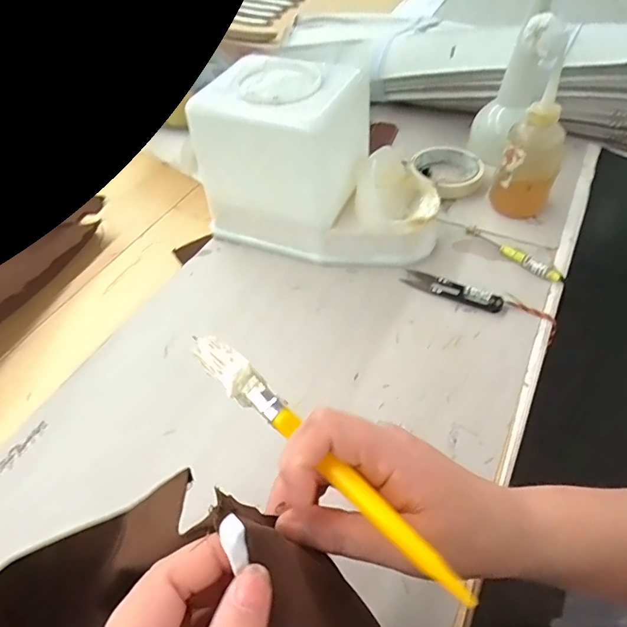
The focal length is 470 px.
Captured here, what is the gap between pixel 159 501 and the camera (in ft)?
0.844

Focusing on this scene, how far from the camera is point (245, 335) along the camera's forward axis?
0.474m

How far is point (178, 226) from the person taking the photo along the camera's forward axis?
0.573m

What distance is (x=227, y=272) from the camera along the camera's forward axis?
1.711 feet

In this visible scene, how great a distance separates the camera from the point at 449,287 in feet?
1.585

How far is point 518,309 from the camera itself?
1.517 ft

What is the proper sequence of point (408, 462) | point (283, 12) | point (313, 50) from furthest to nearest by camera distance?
point (283, 12) > point (313, 50) > point (408, 462)

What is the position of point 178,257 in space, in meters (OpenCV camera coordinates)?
(-0.155, -0.065, 0.542)

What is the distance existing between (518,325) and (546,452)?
1661 millimetres

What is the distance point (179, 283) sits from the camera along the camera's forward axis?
0.514 metres

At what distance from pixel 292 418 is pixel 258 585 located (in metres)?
0.075

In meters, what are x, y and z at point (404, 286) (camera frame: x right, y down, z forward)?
(0.094, -0.028, 0.491)

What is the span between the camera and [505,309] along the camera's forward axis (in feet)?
1.519

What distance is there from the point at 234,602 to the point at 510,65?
0.637m

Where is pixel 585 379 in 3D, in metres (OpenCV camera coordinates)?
(0.962, 0.235, 1.672)

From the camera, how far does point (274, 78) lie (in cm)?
45.6

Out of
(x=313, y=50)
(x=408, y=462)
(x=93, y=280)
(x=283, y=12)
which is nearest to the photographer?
(x=408, y=462)

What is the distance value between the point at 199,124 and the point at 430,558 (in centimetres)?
42.2

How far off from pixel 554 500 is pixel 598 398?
170.6cm

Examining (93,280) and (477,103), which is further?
(477,103)

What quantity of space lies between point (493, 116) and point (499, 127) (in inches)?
0.72

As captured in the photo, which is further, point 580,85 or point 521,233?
point 580,85

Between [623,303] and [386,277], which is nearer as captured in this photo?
[386,277]
